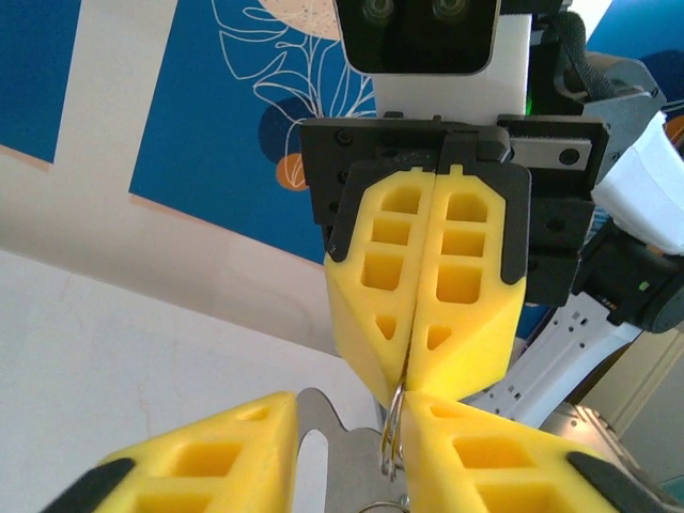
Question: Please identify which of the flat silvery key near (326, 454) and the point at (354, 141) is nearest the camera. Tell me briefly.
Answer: Going with the point at (354, 141).

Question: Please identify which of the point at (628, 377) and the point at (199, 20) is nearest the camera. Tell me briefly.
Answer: Going with the point at (199, 20).

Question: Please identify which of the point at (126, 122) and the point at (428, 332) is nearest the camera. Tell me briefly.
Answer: Going with the point at (428, 332).

